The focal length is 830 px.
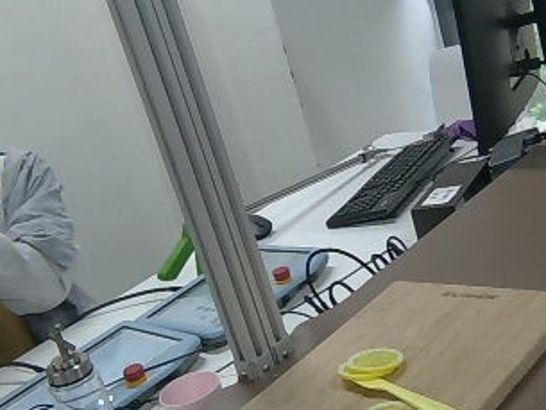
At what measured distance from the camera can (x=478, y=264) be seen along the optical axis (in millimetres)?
1027

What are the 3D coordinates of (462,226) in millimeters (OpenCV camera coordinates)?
(268, 30, 1162)

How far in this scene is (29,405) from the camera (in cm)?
120.0

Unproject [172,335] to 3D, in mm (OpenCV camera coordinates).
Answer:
(-154, 202, 1282)

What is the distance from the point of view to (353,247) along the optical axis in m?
1.50

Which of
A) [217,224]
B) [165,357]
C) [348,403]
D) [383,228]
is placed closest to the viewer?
[348,403]

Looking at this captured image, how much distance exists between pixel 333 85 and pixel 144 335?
177.4cm

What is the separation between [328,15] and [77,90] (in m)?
0.91

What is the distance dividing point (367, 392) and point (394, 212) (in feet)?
2.75

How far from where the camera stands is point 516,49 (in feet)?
5.05

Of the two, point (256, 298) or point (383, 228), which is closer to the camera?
point (256, 298)

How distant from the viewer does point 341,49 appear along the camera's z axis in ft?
9.69

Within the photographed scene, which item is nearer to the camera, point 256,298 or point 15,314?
point 256,298

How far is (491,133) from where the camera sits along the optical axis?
137.2 cm

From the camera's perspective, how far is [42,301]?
148.2 centimetres

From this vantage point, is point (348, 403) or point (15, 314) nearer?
point (348, 403)

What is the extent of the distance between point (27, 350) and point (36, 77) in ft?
4.91

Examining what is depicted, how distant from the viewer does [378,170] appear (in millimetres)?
1854

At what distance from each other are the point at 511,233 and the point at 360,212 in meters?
0.53

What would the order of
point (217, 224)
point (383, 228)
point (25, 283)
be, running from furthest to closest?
point (383, 228)
point (25, 283)
point (217, 224)

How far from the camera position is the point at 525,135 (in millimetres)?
1688

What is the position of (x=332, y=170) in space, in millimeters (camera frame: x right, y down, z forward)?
(133, -76, 1876)

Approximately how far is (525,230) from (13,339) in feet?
3.25
